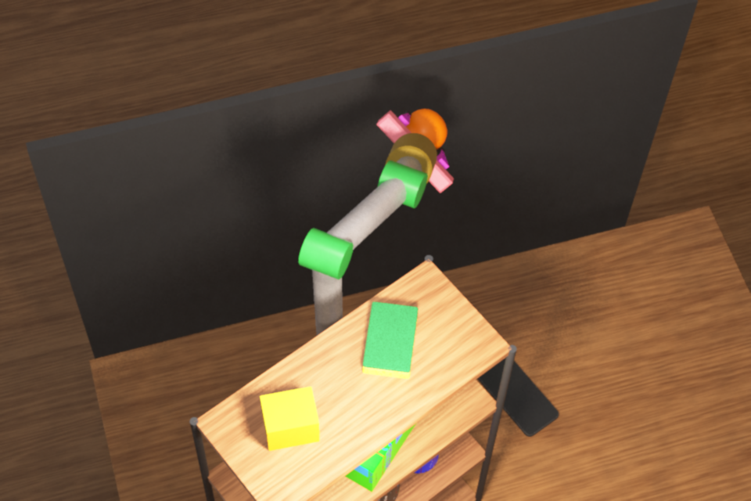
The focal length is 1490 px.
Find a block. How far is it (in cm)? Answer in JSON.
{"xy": [290, 418], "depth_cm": 190.1}
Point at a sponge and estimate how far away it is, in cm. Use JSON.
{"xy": [390, 340], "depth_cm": 199.8}
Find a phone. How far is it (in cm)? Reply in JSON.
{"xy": [521, 398], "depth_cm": 261.3}
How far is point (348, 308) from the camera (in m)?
2.71
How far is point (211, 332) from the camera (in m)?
2.67
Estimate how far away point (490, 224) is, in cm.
317.4
